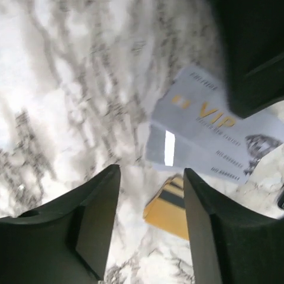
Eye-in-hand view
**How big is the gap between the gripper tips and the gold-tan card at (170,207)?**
The gold-tan card at (170,207) lies roughly 81 mm from the fingertips.

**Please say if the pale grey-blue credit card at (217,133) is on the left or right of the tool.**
Relative to the end effector, the pale grey-blue credit card at (217,133) falls on the right.

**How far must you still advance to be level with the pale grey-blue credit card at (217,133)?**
Counting only the direction the gripper points, the pale grey-blue credit card at (217,133) is ahead of the jaw tips by 38 mm.

